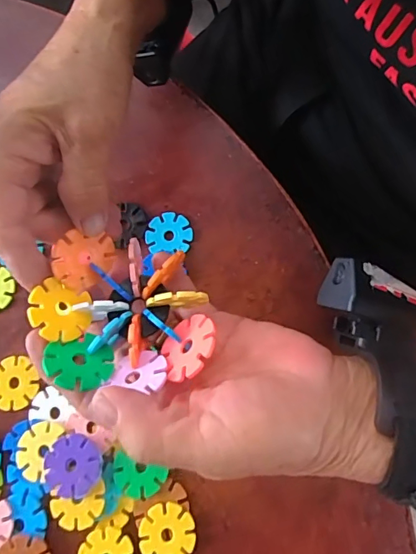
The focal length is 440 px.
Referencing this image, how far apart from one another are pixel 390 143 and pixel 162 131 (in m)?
0.161

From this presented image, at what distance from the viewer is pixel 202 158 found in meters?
0.310

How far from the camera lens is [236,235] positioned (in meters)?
0.305

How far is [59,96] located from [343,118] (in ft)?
0.650

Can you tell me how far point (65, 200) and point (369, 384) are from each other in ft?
0.553

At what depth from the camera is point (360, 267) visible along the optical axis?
0.774 ft

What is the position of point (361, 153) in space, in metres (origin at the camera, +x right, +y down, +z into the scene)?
(0.114, -0.095, 0.305)

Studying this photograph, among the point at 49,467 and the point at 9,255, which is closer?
the point at 9,255

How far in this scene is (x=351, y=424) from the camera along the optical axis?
20.9 centimetres

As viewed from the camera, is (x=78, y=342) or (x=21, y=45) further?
(x=21, y=45)

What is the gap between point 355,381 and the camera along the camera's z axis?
221mm

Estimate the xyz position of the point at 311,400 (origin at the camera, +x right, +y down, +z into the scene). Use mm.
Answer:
(47, 49, 211)

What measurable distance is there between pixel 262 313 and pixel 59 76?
189 millimetres

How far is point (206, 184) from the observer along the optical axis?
309mm

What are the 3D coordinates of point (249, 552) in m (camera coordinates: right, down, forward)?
(0.027, 0.148, 0.297)

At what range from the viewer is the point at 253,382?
213mm

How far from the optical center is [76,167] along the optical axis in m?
0.203

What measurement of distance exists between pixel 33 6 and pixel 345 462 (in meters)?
0.372

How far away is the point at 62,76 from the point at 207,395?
158 mm

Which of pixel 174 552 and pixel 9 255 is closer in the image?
pixel 9 255

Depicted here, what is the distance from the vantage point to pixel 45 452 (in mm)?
304
